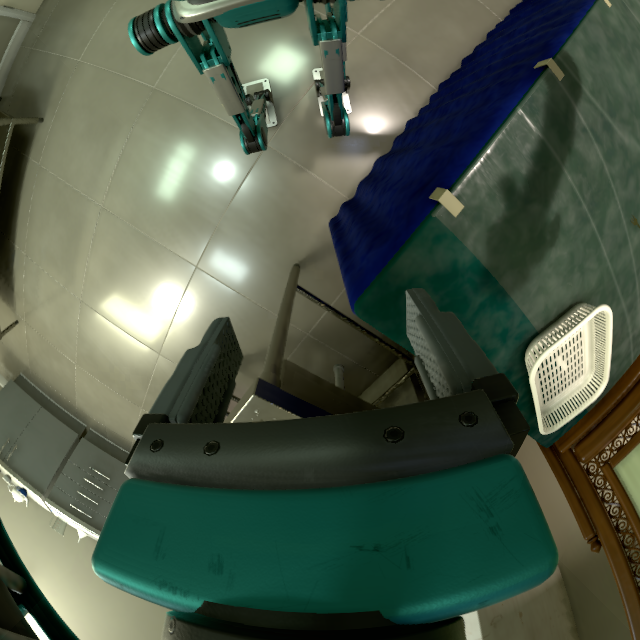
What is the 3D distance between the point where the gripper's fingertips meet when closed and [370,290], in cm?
28.0

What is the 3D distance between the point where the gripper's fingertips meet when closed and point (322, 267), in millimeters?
1050

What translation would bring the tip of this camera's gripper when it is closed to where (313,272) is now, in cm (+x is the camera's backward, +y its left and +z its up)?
(-103.7, 2.7, 20.3)

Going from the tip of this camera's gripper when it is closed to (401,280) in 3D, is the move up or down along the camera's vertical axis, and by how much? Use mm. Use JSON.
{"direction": "up", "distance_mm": 62}

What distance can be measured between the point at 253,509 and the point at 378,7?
1408 mm

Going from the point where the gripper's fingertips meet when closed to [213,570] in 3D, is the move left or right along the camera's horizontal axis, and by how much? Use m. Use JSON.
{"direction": "left", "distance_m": 0.018}

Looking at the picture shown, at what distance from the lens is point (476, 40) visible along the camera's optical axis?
25.29 inches

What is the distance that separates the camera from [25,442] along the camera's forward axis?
49.46 inches

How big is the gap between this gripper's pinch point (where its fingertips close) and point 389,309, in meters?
0.300

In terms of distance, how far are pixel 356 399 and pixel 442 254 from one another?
1.862 feet

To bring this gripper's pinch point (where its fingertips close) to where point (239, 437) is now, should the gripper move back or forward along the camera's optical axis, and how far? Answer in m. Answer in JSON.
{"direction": "back", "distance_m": 0.090}

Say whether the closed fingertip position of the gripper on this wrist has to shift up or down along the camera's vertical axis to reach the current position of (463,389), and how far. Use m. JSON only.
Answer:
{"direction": "down", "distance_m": 0.018}

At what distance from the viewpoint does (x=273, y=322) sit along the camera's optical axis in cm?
131.1

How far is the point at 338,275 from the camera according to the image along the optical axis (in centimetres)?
119.7

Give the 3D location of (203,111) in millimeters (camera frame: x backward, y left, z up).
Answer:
(-845, 458, 820)

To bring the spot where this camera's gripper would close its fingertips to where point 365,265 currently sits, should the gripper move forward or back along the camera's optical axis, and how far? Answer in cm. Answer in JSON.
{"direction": "forward", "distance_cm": 31.9}

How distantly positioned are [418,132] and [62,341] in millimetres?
2292

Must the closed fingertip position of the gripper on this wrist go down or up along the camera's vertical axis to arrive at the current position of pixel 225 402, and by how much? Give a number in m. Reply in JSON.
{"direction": "down", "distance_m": 0.036}

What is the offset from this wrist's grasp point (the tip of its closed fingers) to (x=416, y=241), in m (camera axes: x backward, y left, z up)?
(-0.226, -0.138, 0.114)

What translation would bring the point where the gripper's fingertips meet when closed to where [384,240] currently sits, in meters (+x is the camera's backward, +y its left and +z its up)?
(-0.303, -0.108, 0.136)
